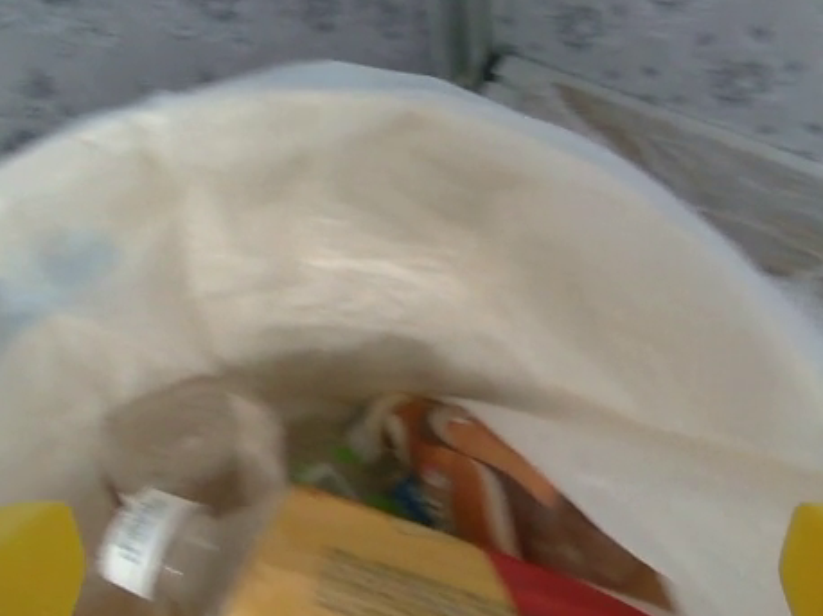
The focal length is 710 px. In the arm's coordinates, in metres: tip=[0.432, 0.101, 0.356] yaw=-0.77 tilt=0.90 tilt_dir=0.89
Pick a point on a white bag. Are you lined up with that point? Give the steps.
White bag: pixel (374, 239)
Spot straight below the gripper: (471, 583)
Error right in the picture ≈ -0.028 m
Error up in the picture ≈ 0.104 m
Picture right, in the arm's axes = (cos(yaw), sin(yaw)) = (cos(-0.77), sin(-0.77)) = (0.718, -0.696)
Picture up, in the arm's axes = (-sin(yaw), cos(yaw)) = (0.696, 0.718)
Move = error right × picture right + error up × picture up = -0.028 × (0.718, -0.696) + 0.104 × (0.696, 0.718) = (0.052, 0.094) m
Goal = tip + move = (0.432, 0.101) + (0.052, 0.094) = (0.484, 0.195) m
Length of the move = √(0.052² + 0.094²) = 0.107 m
Lined up (within 0.02 m)? 0.107 ≥ 0.02, so no
